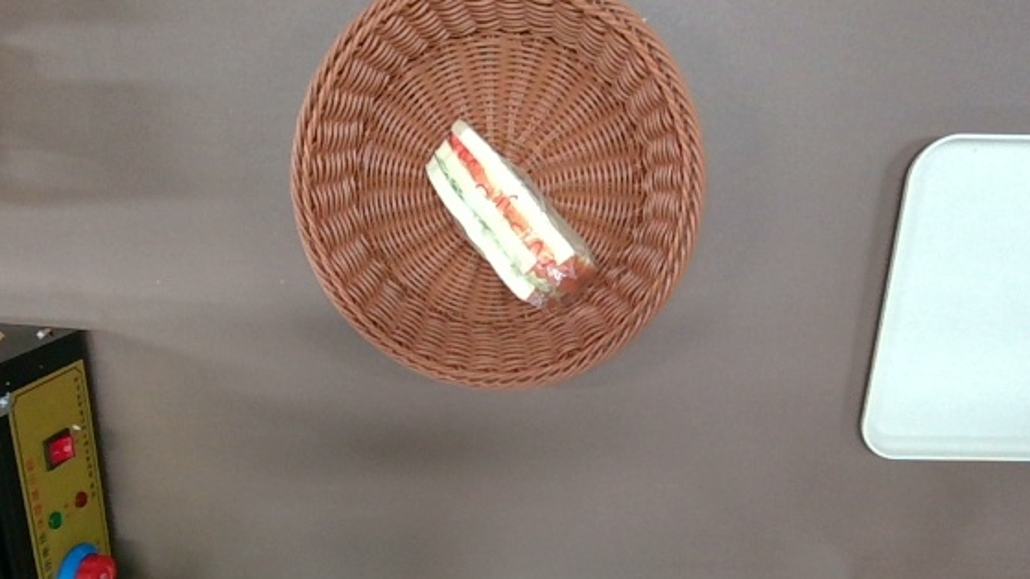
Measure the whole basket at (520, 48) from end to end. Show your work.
Actual size ≈ 28.6 cm
Edge pixels: (351, 26), (646, 321)
Apparent size = √((646 - 351)² + (321 - 26)²) = 417 px
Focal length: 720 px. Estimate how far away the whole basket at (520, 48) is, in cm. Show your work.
Distance = focal length · actual size / apparent size = 720 · 28.6 / 417 = 49.4 cm
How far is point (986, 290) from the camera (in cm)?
57.5
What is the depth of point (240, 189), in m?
0.564
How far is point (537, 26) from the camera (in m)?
0.501
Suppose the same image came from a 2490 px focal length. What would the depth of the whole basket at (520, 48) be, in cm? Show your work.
Distance = focal length · actual size / apparent size = 2490 · 28.6 / 417 = 170.8 cm
